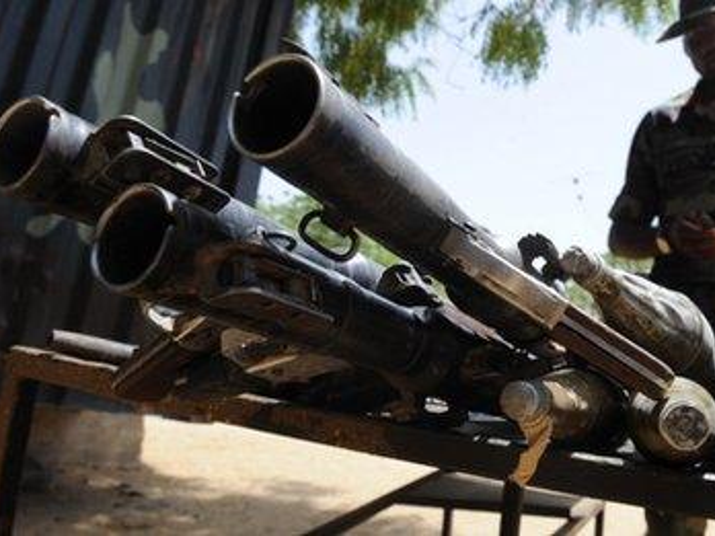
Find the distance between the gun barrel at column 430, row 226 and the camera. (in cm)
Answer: Somewhere near 90.4 centimeters.
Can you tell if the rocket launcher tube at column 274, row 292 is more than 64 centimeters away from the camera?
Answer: yes
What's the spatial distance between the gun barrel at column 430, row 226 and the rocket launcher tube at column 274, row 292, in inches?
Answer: Close to 4.9 inches.
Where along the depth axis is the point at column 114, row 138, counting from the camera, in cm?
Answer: Maybe 92.5 centimeters.
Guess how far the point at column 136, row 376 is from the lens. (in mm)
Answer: Looks like 1001 millimeters.
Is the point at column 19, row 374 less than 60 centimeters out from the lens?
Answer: no
